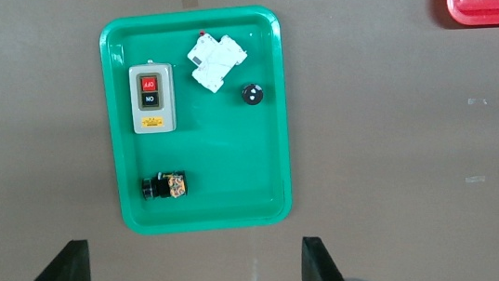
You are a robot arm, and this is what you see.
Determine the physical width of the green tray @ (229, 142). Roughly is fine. 26 centimetres
